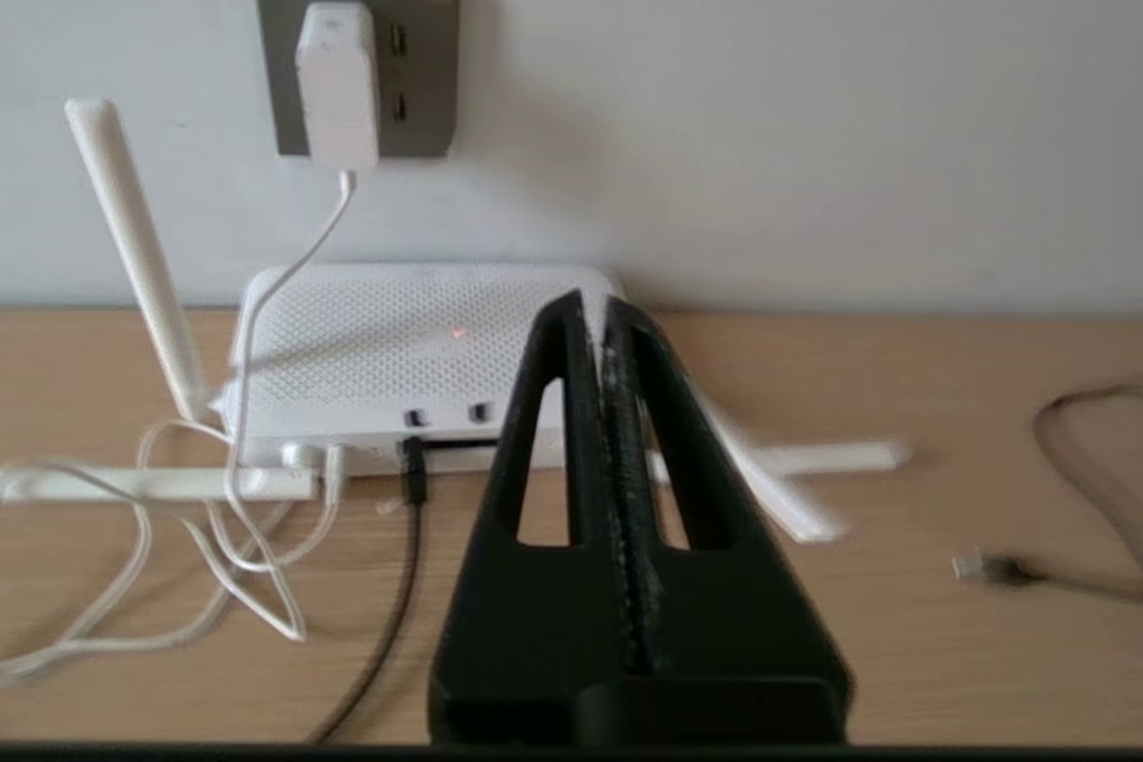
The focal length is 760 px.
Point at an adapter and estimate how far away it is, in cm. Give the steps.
Position in the image: (336, 79)
Opposite edges: (331, 3), (344, 172)
Size in the image = sqrt((344 - 331)^2 + (172 - 3)^2) = 169 px
True size: about 6.8 cm
Distance = focal length * true size / size in the image = 760 * 6.8 / 169 = 30.6 cm
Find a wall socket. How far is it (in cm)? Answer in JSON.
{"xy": [429, 75], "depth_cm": 34.2}
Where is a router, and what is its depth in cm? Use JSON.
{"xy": [397, 349], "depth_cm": 37.4}
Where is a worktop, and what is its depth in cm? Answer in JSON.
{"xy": [889, 644], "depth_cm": 31.8}
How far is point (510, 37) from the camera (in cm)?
33.7
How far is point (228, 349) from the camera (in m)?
0.407
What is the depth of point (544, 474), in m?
0.380
